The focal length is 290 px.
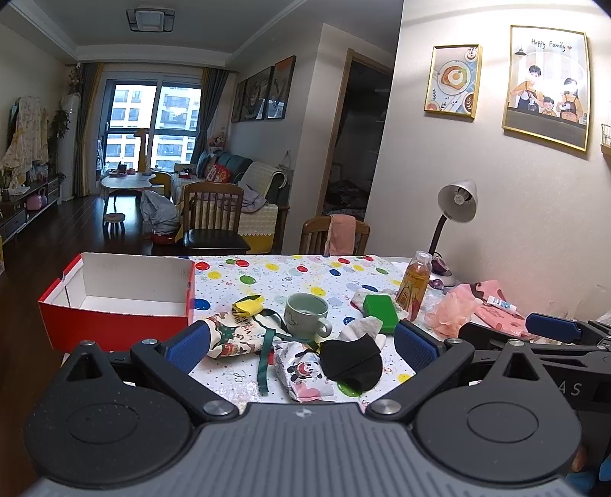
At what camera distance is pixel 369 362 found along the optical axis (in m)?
0.50

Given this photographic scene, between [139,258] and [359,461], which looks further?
[139,258]

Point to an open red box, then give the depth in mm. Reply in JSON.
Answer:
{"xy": [115, 325], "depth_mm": 366}

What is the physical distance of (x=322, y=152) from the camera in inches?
96.77

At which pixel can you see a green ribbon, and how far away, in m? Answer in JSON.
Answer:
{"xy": [265, 364], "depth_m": 0.467}

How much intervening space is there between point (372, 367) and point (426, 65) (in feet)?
4.79

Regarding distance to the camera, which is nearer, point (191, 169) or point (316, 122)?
point (316, 122)

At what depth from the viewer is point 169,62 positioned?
3.34 metres

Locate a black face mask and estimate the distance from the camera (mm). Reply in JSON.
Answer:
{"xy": [353, 359], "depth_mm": 498}

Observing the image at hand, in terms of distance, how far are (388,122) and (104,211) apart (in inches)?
124.56

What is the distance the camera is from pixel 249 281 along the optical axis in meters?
0.77

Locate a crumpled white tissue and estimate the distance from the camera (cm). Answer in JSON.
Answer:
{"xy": [361, 326], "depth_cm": 58.2}

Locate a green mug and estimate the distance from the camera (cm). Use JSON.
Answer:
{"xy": [307, 315], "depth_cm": 53.7}

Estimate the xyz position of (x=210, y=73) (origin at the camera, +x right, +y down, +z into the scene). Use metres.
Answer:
(-1.583, -3.124, 4.027)

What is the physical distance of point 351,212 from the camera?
3830 mm

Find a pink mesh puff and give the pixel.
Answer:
[449, 315]

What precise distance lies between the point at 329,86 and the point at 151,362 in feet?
8.70

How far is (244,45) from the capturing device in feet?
9.48

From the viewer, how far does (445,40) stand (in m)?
1.00

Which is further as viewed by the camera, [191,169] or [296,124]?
[191,169]

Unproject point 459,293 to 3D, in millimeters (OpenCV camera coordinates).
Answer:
(552, 131, 895)

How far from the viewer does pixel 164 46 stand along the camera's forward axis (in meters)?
3.12

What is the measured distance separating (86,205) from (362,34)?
165.74 inches
